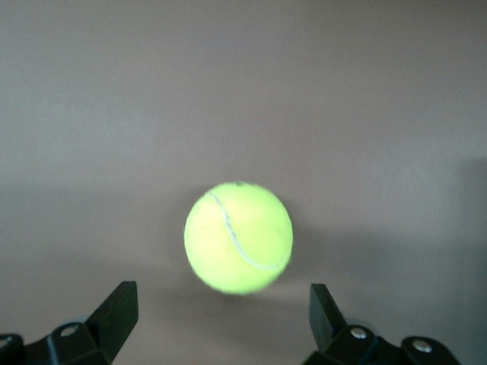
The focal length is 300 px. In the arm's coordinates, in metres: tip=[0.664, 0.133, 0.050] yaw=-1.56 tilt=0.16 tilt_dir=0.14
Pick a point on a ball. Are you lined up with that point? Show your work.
Ball: pixel (238, 238)
Going straight down, the gripper lands at: (227, 285)
Error right in the picture ≈ 0.007 m
Error up in the picture ≈ 0.029 m
Picture right, in the arm's axes = (cos(yaw), sin(yaw)) = (cos(-1.56), sin(-1.56)) = (0.011, -1.000)
Picture up, in the arm's axes = (-sin(yaw), cos(yaw)) = (1.000, 0.011)
Move = error right × picture right + error up × picture up = 0.007 × (0.011, -1.000) + 0.029 × (1.000, 0.011) = (0.029, -0.007) m
New position = tip + move = (0.664, 0.133) + (0.029, -0.007) = (0.693, 0.126) m
Distance to move = √(0.029² + (-0.007)²) = 0.030 m
Lined up (within 0.02 m)? 0.030 ≥ 0.02, so no
